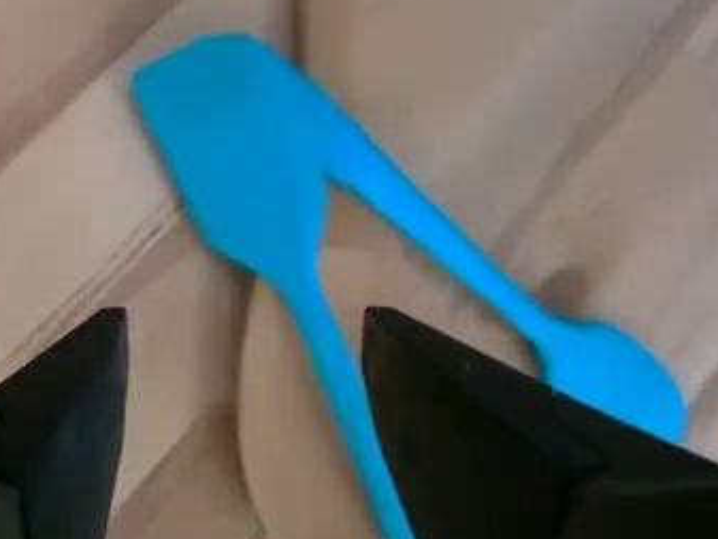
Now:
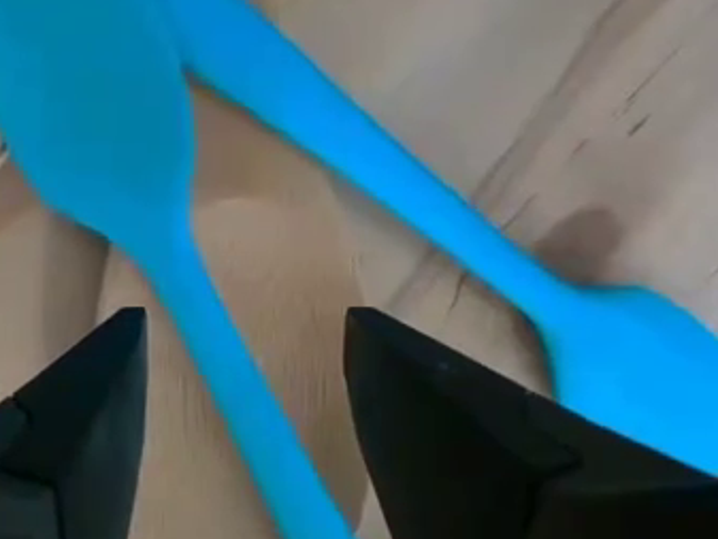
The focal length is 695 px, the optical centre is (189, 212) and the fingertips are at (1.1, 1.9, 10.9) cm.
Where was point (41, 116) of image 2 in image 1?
[218, 190]
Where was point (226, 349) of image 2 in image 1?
[340, 350]
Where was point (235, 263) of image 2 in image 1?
[343, 292]
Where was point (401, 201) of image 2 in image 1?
[448, 252]
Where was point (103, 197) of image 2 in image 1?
[257, 238]
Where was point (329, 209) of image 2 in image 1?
[400, 256]
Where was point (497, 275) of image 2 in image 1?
[506, 307]
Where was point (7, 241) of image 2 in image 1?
[176, 276]
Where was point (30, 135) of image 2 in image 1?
[208, 194]
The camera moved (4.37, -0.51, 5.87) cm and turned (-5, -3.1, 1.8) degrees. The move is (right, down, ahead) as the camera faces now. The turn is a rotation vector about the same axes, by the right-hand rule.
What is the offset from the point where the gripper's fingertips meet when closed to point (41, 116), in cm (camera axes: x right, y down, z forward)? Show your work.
Same point in image 1: (218, 190)
Lens distortion: small
With the camera's turn undone = (218, 190) rotated by (5, 3.1, -1.8) degrees = (254, 127)
Shift in x = 254 − 41 = 213 px
Pixels from centre = 254 − 189 = 65 px
Depth = (focal length × move right − pixels from centre × move ahead) / shift = (695 × 4.37 − 65 × 5.87) / 213 = (3037.15 − 381.55) / 213 = 2655.6 / 213 = 12.5 cm
Right of the camera = (x − centre x) × depth / focal length = (41 − 189) × 12.5 / 695 = -2.7 cm
Down from the camera = (y − centre y) × depth / focal length = (116 − 212) × 12.5 / 695 = -1.7 cm
Offset = (right, down, depth) − fingertips = (-2.7, -1.7, 12.5) − (1.1, 1.9, 10.9) = (-3.8, -3.6, 1.6) cm
Would the fingertips close on that exact spot? no
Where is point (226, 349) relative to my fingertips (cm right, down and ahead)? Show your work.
Same point in image 1: (340, 350)
Lens distortion: small
With the camera's turn undone = (340, 350) rotated by (5, 3.1, -1.8) degrees = (381, 284)
Shift in x = 381 − 226 = 155 px
Pixels from centre = 381 − 189 = 192 px
Depth = (focal length × move right − pixels from centre × move ahead) / shift = (695 × 4.37 − 192 × 5.87) / 155 = (3037.15 − 1127.04) / 155 = 1910.11 / 155 = 12.3 cm
Right of the camera = (x − centre x) × depth / focal length = (226 − 189) × 12.3 / 695 = 0.7 cm
Down from the camera = (y − centre y) × depth / focal length = (349 − 212) × 12.3 / 695 = 2.4 cm
Offset = (right, down, depth) − fingertips = (0.7, 2.4, 12.3) − (1.1, 1.9, 10.9) = (-0.4, 0.5, 1.4) cm
Would the fingertips close on that exact spot? maybe
